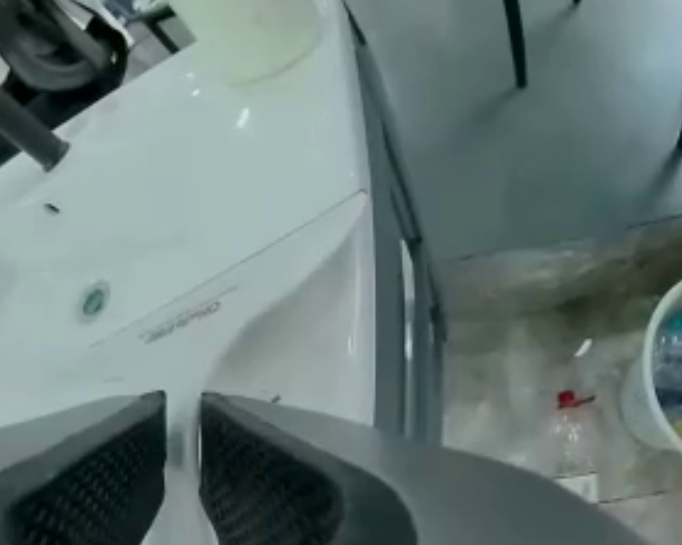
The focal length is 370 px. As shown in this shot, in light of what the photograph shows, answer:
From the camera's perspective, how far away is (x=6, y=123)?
0.836 ft

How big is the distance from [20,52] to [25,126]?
59.7 centimetres

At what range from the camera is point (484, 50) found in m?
0.846

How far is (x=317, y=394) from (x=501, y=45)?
0.992 m

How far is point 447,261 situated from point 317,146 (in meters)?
0.526

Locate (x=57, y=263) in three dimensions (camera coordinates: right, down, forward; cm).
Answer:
(-36.1, -0.1, 38.8)

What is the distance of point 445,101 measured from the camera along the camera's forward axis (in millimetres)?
827

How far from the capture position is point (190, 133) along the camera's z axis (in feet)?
0.809

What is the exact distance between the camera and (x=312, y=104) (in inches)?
7.79

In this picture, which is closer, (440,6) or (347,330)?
(347,330)

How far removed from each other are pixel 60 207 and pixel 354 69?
33.6cm

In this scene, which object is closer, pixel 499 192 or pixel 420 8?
pixel 499 192

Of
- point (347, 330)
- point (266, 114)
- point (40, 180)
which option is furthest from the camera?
point (40, 180)

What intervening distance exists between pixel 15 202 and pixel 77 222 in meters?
0.107

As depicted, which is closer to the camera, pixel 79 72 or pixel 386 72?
pixel 79 72

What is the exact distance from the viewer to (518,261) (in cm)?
64.8

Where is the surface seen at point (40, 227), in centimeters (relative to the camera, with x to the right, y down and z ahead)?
(-35.2, -4.6, 34.1)

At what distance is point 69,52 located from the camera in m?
0.652

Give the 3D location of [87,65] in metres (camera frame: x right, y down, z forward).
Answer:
(-0.600, -0.524, 0.681)

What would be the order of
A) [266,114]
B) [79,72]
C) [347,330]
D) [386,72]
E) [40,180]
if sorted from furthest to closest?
[386,72] > [79,72] > [40,180] > [266,114] > [347,330]

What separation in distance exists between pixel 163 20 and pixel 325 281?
89.6 centimetres

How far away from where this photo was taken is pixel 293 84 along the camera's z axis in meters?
0.210

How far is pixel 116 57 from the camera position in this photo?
2.595 ft
